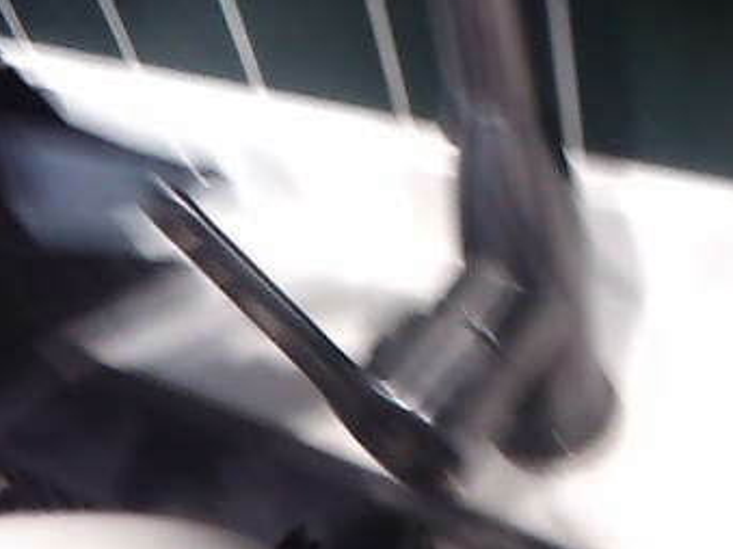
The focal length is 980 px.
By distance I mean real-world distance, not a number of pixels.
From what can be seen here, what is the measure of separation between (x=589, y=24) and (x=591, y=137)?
0.050 metres

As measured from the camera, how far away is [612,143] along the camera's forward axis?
1.172 ft

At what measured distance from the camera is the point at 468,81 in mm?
255

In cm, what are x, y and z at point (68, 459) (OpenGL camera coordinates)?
(-11.1, -6.8, -39.0)

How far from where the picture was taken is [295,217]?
463 millimetres

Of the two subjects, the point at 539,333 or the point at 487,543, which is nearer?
the point at 539,333

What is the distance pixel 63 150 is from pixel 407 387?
115 mm

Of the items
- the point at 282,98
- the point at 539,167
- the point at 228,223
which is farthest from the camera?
the point at 228,223

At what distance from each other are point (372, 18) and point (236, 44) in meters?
0.080

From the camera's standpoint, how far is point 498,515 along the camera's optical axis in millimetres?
337

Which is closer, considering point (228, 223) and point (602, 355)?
point (602, 355)

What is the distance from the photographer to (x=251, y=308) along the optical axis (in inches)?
10.40

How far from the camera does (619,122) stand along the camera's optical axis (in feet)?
1.144

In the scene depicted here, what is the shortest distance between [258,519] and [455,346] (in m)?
0.116

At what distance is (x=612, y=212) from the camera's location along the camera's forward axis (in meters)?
0.360

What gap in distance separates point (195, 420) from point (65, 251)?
155 mm

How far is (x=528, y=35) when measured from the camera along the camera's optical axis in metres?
0.250

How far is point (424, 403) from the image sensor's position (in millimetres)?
262

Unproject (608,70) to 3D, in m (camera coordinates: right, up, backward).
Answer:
(0.085, 0.072, -0.336)

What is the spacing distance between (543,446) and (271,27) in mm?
201

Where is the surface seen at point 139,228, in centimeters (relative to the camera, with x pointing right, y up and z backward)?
(-6.4, 1.3, -28.5)

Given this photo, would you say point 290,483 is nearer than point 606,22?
No

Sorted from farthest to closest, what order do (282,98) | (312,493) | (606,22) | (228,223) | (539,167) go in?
(228,223) → (282,98) → (312,493) → (606,22) → (539,167)
